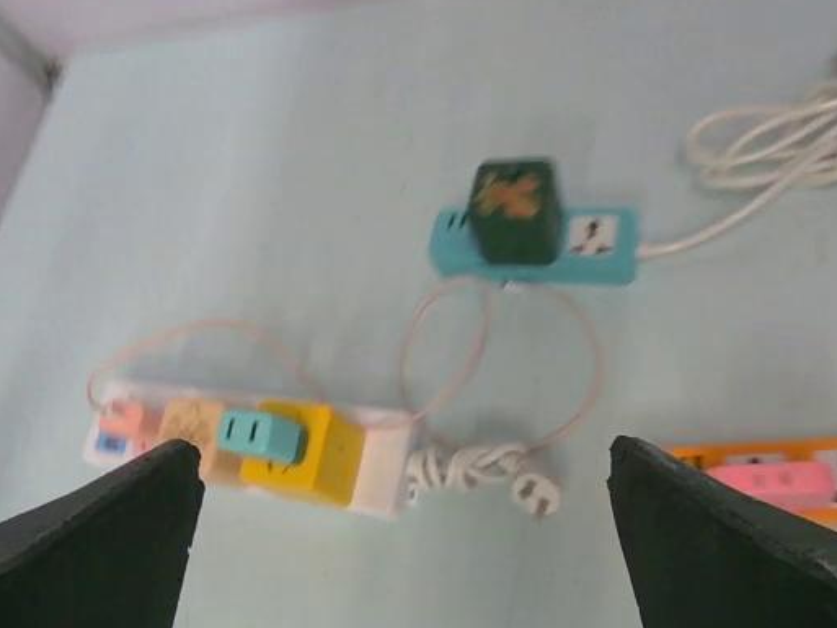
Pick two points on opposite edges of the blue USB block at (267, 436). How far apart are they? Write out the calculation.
True size ≈ 5.4 cm
Edges: (218, 427), (303, 443)
Size in pixels = √((303 - 218)² + (443 - 427)²) = 86 px
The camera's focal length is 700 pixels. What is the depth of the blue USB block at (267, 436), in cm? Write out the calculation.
Distance = focal length × true size / size in pixels = 700 × 5.4 / 86 = 44.0 cm
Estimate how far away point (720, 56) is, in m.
0.57
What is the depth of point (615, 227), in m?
0.52
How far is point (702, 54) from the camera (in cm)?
57.9
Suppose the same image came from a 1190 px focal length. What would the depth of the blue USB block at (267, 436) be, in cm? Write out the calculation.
Distance = focal length × true size / size in pixels = 1190 × 5.4 / 86 = 74.7 cm
